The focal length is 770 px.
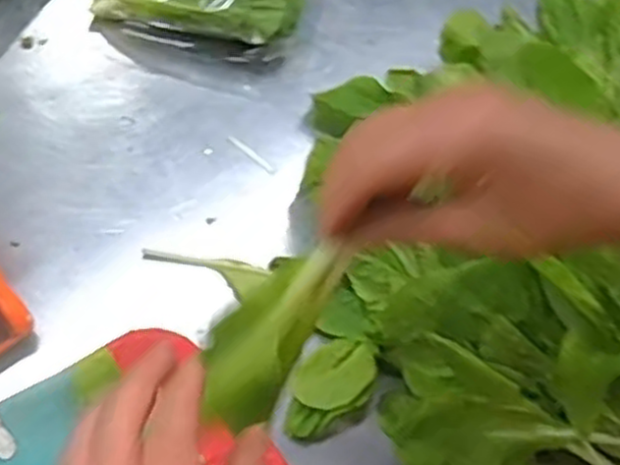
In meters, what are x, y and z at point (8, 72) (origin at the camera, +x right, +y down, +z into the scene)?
(-0.279, -0.151, 0.673)

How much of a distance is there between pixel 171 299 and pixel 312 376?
125mm

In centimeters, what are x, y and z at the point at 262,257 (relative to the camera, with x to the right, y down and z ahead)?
(-4.1, 2.0, 63.2)

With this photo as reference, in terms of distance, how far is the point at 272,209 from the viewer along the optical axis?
2.171ft

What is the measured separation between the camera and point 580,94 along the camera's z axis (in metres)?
0.62

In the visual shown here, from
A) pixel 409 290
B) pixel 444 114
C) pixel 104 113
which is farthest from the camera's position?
pixel 104 113

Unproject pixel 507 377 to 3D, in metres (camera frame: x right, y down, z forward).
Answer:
(0.127, 0.099, 0.568)

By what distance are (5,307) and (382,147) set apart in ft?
1.07

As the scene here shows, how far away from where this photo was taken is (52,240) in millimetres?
606

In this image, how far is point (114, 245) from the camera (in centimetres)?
62.1

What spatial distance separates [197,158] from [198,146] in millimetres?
12

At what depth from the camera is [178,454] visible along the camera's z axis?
280 millimetres

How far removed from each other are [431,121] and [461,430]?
0.31 m

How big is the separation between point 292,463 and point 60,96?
1.230ft

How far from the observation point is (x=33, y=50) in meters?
0.69

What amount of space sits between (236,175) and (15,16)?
0.910 ft

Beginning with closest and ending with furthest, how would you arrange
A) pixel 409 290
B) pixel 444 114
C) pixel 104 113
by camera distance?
pixel 444 114
pixel 409 290
pixel 104 113

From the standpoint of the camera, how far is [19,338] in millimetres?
538

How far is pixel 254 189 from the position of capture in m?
0.67

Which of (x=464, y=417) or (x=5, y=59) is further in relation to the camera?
(x=5, y=59)

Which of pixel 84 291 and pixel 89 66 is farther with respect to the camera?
pixel 89 66

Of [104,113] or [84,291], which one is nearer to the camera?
[84,291]

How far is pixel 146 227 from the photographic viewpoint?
63.4 cm
